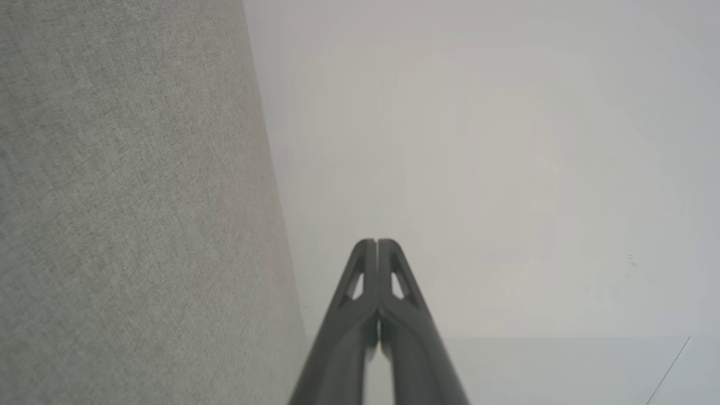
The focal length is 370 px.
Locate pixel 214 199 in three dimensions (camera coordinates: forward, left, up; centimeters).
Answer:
(28.7, 10.9, 0.3)

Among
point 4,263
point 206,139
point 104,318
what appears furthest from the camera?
point 206,139

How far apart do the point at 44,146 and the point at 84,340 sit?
0.088 meters

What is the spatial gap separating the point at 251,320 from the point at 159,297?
0.500 feet

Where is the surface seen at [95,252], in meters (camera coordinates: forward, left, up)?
(0.180, 0.123, -0.023)

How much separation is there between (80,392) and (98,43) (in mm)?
161

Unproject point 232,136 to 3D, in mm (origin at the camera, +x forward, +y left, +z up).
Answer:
(322, 108, 57)

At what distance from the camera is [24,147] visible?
145 millimetres

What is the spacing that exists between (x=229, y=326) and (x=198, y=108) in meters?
0.176

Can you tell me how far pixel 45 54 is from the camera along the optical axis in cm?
15.1

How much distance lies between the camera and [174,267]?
23.9 cm

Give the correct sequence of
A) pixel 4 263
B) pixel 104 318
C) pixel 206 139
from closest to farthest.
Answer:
pixel 4 263 → pixel 104 318 → pixel 206 139

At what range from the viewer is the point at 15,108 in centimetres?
14.0

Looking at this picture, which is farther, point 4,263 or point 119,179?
point 119,179

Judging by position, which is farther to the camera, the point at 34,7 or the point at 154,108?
the point at 154,108

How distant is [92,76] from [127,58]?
28 millimetres

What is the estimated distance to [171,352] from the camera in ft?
0.785

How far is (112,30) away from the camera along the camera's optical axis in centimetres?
18.5

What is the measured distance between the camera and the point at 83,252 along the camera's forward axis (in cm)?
17.4

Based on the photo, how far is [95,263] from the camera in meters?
0.179

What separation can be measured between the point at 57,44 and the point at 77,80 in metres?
0.016

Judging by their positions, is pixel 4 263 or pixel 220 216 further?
pixel 220 216

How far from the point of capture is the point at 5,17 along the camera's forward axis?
13.4cm
